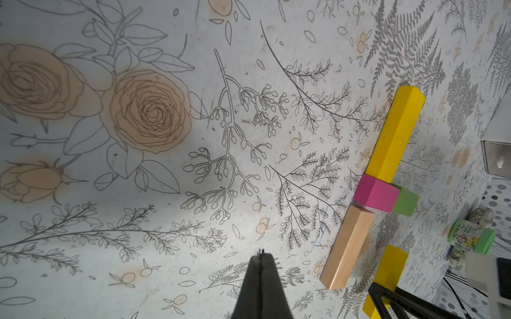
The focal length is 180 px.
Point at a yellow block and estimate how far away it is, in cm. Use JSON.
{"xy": [408, 100], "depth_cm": 17.8}
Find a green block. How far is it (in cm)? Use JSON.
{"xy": [407, 201], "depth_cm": 24.4}
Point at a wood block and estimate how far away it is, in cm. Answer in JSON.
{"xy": [359, 218], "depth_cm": 19.5}
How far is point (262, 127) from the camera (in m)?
0.126
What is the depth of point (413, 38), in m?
0.180
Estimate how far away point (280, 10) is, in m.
0.110
